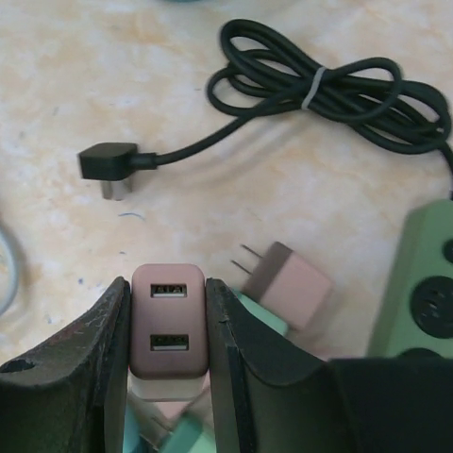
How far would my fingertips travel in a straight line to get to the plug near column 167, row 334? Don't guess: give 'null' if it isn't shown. It measures 2.7 cm.
